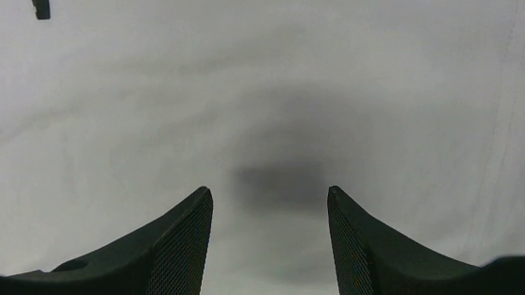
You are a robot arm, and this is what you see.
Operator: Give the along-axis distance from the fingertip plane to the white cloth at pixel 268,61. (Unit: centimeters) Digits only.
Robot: 4.0
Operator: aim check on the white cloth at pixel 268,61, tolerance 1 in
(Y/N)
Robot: N
